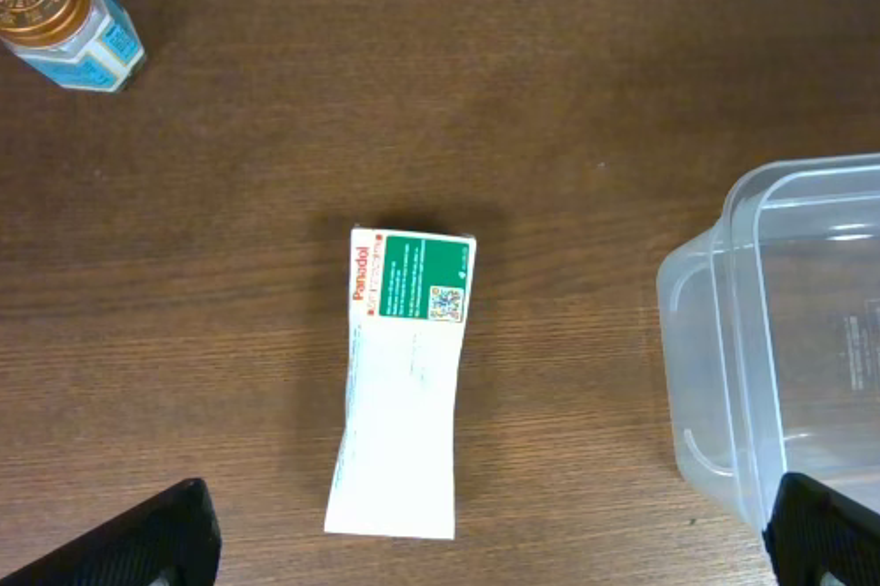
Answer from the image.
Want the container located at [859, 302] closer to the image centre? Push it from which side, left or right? right
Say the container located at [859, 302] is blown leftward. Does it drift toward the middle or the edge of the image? the middle
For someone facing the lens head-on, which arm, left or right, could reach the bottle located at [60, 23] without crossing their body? right
